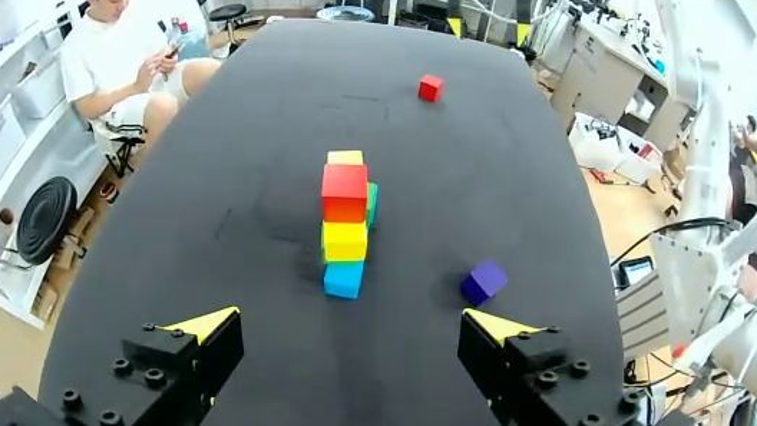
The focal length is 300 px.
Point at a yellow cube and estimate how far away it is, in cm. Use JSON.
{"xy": [343, 238], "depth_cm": 21.4}
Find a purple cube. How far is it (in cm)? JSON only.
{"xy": [486, 281], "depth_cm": 25.4}
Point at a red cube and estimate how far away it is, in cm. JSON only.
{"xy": [343, 181], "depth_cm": 20.7}
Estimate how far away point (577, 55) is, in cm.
145.6
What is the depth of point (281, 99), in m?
0.46
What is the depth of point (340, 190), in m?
0.20
